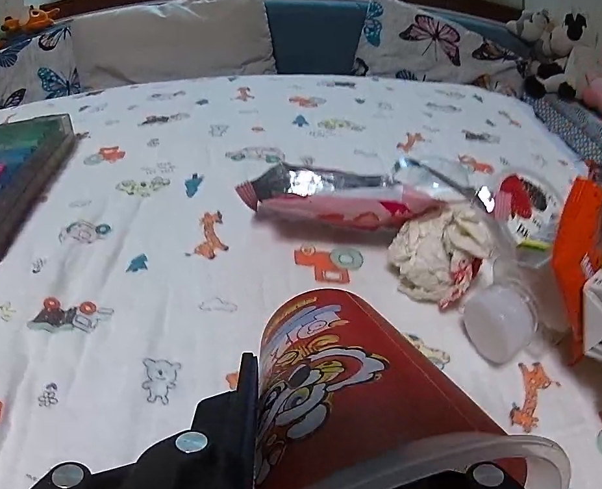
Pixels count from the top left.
> Which one is closer to the lens, the point at 439,205 or the cartoon-print white cloth at 117,227, in this image?
the point at 439,205
> does the pink foil packet at 338,201 sit further than 400 millimetres away from the lens
nope
> How far is the point at 401,17 from the orange snack wrapper at 582,240 (millimetres)? Roughly is fine. Don't use digits.
one thousand one hundred thirty-six millimetres
> For this image, is the camera closer to the orange snack wrapper at 582,240 or not, when compared with the red printed paper cup at 338,396?
nope
> Which has the larger depth value, the point at 504,373 or the point at 495,0?
the point at 495,0
> Between the point at 2,412 and the point at 73,259, which is further from where the shot was taken?
the point at 73,259
> Let me know the depth of the point at 401,17. I need it in millimetres. Roughly is fine. Don't use digits.
one thousand seventy-five millimetres
